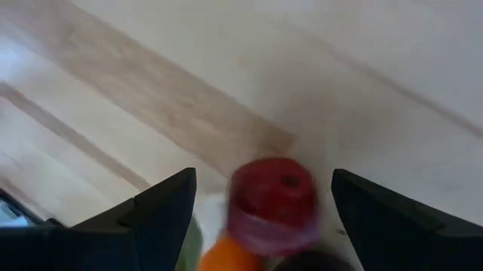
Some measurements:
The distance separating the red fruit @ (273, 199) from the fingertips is 0.01 m.
